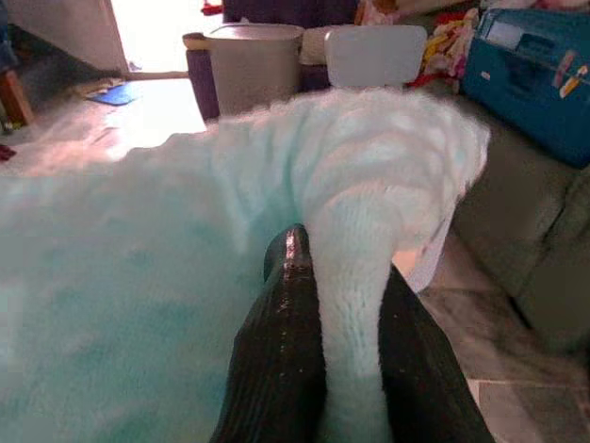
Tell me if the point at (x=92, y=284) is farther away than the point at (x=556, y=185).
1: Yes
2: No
2
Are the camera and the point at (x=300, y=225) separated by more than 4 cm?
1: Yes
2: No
1
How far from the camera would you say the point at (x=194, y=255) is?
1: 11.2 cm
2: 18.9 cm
1
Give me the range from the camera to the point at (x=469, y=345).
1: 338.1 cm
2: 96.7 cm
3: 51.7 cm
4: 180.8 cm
2
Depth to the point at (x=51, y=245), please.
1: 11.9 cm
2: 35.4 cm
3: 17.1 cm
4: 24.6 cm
1
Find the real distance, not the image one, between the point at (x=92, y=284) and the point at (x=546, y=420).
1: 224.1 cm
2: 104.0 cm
2
